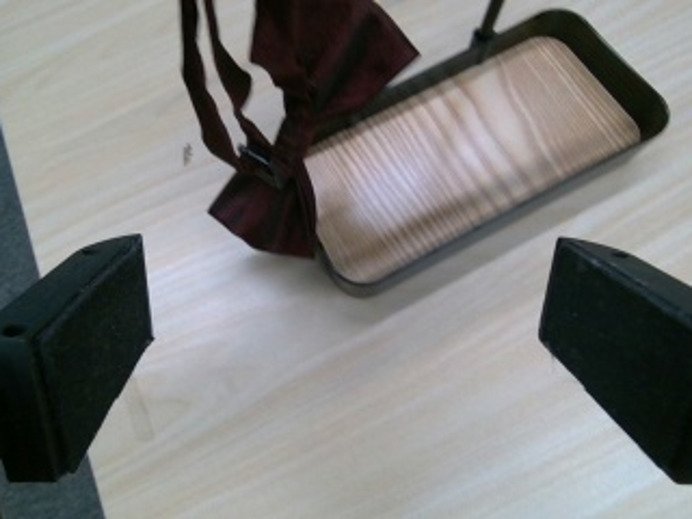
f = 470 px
[INFO] the spot at (x=634, y=50) or the cloth @ (x=282, y=204) in front: the cloth @ (x=282, y=204)
[INFO] dist the spot at (x=366, y=381) to the cloth @ (x=282, y=204): 10.2 centimeters
[INFO] the spot at (x=267, y=368) depth value: 25.1 centimeters
